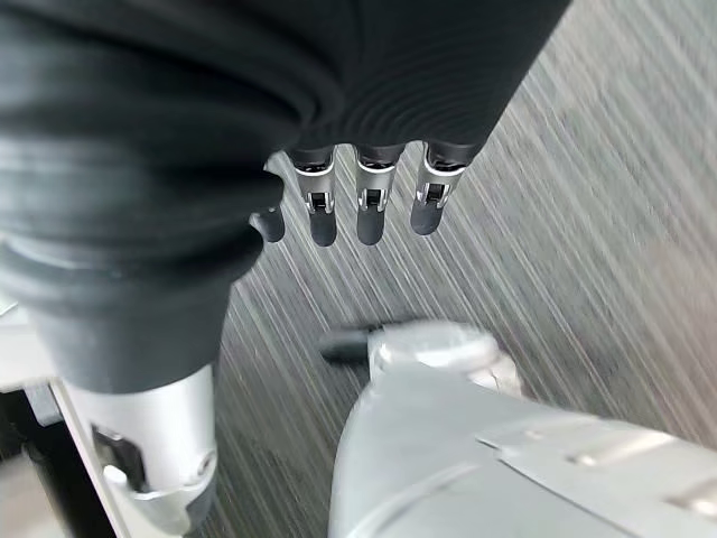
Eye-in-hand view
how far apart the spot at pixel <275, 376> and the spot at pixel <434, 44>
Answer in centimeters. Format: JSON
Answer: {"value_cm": 60.2}
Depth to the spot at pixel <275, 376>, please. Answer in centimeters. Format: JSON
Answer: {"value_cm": 61.4}
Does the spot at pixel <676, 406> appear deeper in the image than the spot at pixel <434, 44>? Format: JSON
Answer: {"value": true}
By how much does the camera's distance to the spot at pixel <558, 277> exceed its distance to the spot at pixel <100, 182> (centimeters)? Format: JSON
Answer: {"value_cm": 51.5}
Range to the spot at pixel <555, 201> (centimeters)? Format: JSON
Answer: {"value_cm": 56.3}
